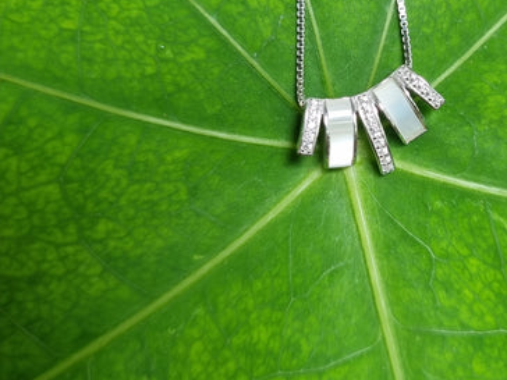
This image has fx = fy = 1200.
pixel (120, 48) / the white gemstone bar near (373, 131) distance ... 0.038 m
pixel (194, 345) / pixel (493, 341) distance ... 0.044 m
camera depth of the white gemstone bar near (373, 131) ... 0.174 m
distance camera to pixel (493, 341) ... 0.177 m
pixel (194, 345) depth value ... 0.173 m
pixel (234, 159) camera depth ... 0.176 m
